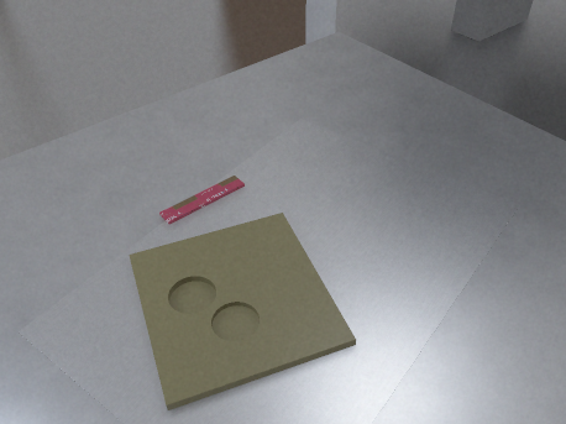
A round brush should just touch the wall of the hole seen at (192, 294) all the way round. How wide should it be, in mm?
54 mm
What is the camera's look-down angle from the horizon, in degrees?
42 deg
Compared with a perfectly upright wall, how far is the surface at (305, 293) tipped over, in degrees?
90 deg
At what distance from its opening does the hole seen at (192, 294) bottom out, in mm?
9 mm
